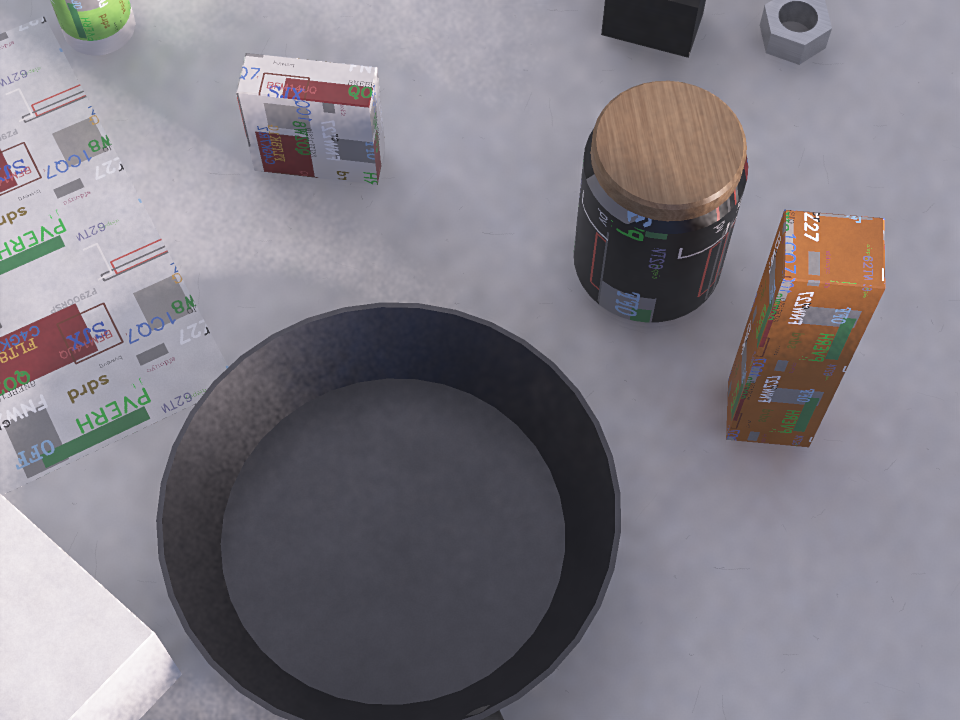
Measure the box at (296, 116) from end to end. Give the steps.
Real span ≈ 8.2 cm
Opposite edges: (240, 110), (382, 126)
Apparent span = √((382 - 240)² + (126 - 110)²) = 143 px
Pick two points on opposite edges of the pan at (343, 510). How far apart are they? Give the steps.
Real span ≈ 23.9 cm
Opposite edges: (157, 510), (620, 510)
Apparent span = 620 - 157 = 463 px
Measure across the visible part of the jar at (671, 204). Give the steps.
Real span ≈ 8.4 cm
Opposite edges: (581, 180), (734, 222)
Apparent span = √((734 - 581)² + (222 - 180)²) = 159 px
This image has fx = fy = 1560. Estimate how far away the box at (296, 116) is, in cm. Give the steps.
Depth = focal length · real span / apparent span = 1560 · 8.2 / 143 = 89.5 cm
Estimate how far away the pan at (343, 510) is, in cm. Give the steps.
Depth = focal length · real span / apparent span = 1560 · 23.9 / 463 = 80.5 cm
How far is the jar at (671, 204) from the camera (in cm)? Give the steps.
Depth = focal length · real span / apparent span = 1560 · 8.4 / 159 = 82.4 cm
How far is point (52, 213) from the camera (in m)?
0.939
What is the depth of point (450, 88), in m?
0.979
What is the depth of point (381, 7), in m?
1.007
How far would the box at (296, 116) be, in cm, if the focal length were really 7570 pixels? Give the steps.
Depth = focal length · real span / apparent span = 7570 · 8.2 / 143 = 434.1 cm
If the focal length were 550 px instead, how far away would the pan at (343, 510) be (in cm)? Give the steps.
Depth = focal length · real span / apparent span = 550 · 23.9 / 463 = 28.4 cm
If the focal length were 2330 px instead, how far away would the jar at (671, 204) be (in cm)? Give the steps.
Depth = focal length · real span / apparent span = 2330 · 8.4 / 159 = 123.1 cm
